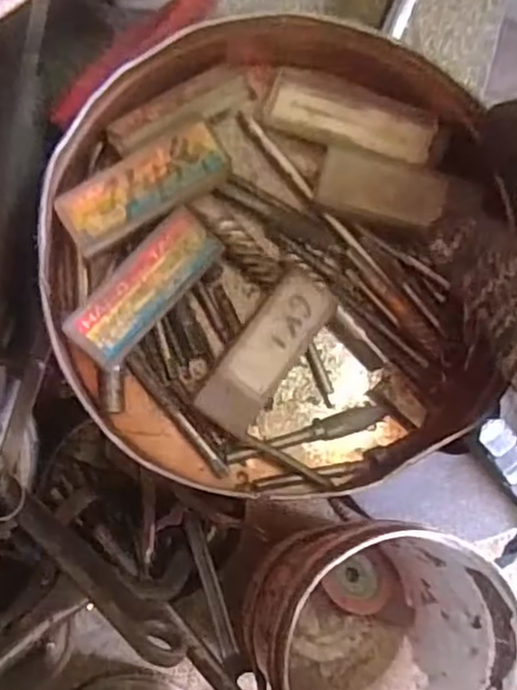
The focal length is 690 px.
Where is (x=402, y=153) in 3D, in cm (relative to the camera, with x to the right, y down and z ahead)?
(6.2, -8.2, 33.7)

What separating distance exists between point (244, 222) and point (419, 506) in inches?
15.00

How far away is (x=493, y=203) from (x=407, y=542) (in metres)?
0.365

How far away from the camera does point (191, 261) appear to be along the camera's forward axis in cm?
30.9

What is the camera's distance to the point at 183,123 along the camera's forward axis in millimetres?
312

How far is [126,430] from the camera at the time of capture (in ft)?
1.027

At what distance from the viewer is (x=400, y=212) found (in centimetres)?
32.6

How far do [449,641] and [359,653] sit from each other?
9.9cm

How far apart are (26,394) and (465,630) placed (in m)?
0.451

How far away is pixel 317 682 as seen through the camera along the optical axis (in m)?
0.642

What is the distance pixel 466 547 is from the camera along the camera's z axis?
0.524 m

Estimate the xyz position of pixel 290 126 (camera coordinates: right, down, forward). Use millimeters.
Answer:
(12, -96, 339)

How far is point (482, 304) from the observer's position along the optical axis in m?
0.274

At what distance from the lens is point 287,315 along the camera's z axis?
310 millimetres

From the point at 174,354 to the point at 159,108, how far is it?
0.107m

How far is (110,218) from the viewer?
0.302 meters

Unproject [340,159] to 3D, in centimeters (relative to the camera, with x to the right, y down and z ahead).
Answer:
(3.3, -7.6, 32.1)
